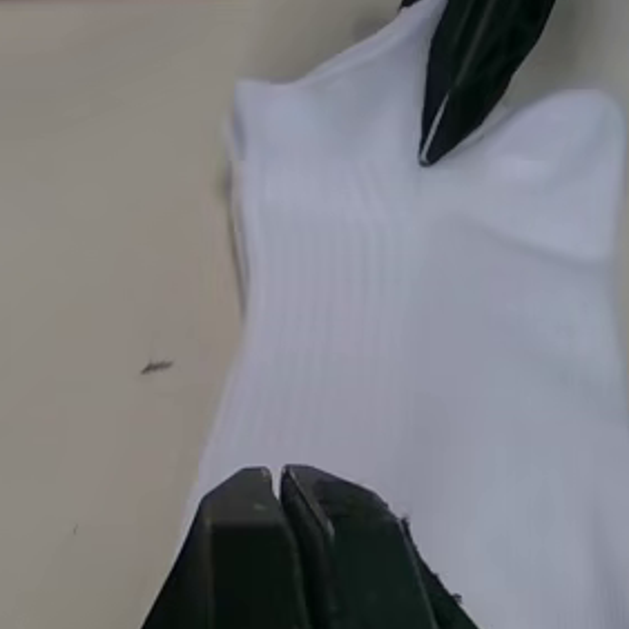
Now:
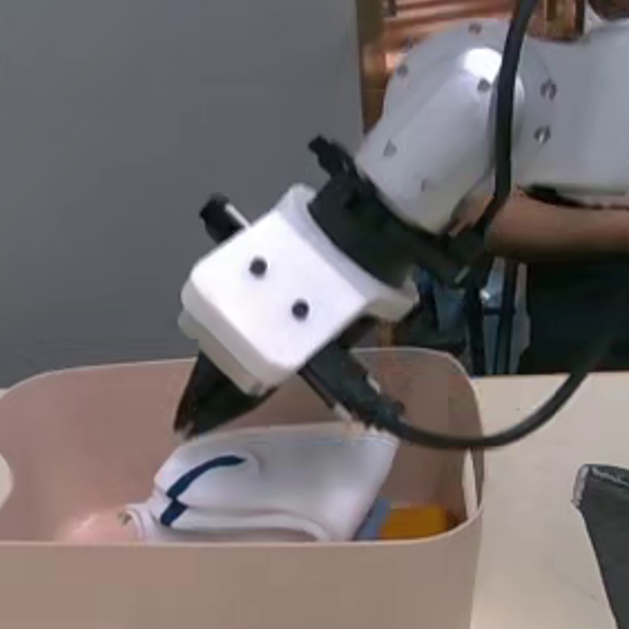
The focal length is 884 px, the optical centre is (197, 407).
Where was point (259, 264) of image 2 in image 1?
out of view
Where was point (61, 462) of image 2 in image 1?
out of view
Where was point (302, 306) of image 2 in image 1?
out of view
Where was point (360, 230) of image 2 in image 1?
out of view
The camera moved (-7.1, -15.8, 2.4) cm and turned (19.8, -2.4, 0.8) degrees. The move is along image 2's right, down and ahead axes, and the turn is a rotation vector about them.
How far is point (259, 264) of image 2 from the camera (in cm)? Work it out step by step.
In image 1: out of view, so can't triangulate
Estimated depth ≈ 29.1 cm
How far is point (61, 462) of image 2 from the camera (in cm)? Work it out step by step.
In image 1: out of view, so can't triangulate
Estimated depth ≈ 48.9 cm
